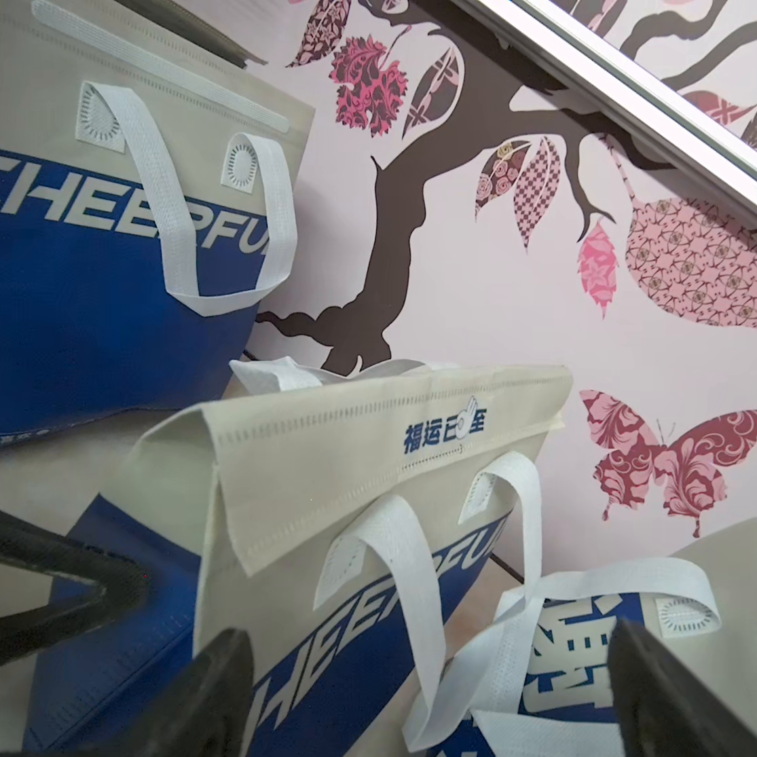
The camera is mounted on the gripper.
> how far till the fingertips are even with the bag located at (59, 117)
No need to be exact. Tell me briefly.
9 inches forward.
> how far till the fingertips are even with the white handle strap located at (140, 131)
No need to be exact. Tell me briefly.
10 inches forward.
> Would the gripper have to move left or right to meet the white handle strap located at (140, 131)? Answer in a sentence.
I'd say left.
> sideways + vertical offset from gripper axis to the bag located at (59, 117)
No need to be exact. Answer in a sentence.
I'd say 8 inches left and 4 inches up.
